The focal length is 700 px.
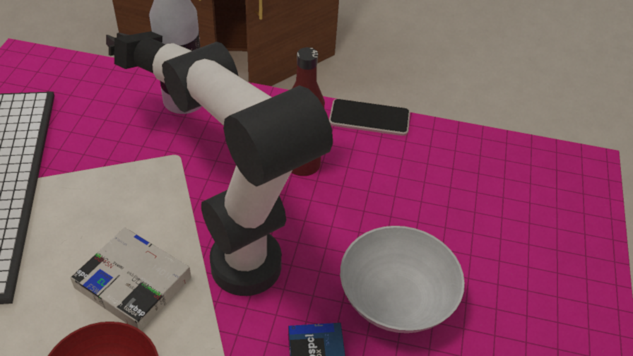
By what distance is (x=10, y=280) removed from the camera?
38.76 inches

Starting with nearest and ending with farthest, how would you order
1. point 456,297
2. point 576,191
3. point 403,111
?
1. point 456,297
2. point 576,191
3. point 403,111

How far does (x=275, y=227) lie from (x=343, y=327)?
17.4 cm

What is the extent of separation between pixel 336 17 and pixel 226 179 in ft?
5.393

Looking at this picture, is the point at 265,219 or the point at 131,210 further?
the point at 131,210

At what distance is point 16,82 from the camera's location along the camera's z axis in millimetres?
1286

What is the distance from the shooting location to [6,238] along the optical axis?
1.030 m

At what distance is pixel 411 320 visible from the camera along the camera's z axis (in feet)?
3.223

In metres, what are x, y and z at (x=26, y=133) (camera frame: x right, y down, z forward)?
(-0.486, -0.075, 1.174)

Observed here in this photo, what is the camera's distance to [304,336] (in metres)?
0.934

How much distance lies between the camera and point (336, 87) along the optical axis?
2669mm

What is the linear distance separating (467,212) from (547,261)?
143mm

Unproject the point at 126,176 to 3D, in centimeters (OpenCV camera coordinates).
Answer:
(-30.9, -0.2, 114.1)

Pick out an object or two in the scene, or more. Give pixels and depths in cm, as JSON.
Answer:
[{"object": "phone", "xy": [369, 116], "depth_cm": 125.3}, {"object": "bowl", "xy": [402, 279], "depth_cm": 102.9}, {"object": "box", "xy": [131, 278], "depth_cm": 97.9}]

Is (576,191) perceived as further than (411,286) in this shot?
Yes

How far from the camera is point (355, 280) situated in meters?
1.005

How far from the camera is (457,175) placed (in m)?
1.178

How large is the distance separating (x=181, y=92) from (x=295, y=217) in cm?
26.5
